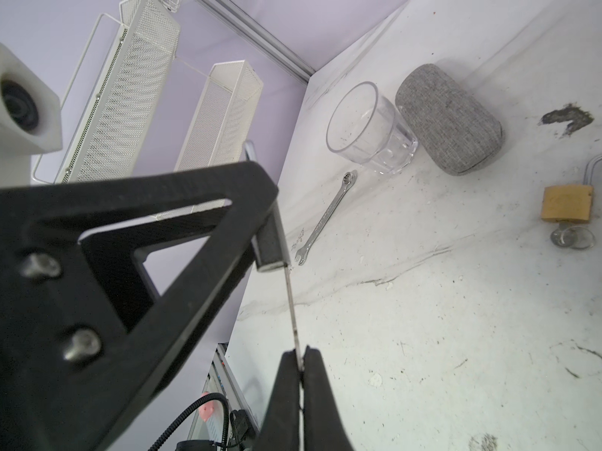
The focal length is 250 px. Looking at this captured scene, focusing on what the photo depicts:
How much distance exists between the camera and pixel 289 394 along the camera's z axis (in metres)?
0.072

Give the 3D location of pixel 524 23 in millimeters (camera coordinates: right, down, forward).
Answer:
(226, -191, 252)

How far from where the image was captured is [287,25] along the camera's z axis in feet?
1.939

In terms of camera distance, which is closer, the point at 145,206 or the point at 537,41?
the point at 145,206

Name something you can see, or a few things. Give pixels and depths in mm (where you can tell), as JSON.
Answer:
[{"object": "clear glass", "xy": [368, 129]}, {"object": "small brass padlock", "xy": [567, 203], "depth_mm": 182}, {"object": "black padlock", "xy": [272, 241], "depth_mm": 89}, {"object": "thin silver key", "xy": [291, 304]}, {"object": "wrench", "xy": [327, 216], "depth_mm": 428}]

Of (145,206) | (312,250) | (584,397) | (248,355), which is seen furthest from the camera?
(248,355)

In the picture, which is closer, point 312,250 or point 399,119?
point 399,119

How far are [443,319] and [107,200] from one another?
0.264 m

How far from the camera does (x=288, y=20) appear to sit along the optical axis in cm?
57.8

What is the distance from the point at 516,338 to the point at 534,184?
11.6cm

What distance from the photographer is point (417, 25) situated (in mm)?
384

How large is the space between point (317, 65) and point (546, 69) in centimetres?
56.3

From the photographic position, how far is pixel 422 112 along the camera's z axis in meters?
0.279

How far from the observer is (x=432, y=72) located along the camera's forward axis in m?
0.289

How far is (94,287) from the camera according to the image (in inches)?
2.74

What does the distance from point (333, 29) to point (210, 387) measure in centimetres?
83.6

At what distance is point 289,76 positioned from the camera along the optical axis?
2.267 ft

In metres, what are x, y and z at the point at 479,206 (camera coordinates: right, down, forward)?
(0.167, -0.017, 0.239)
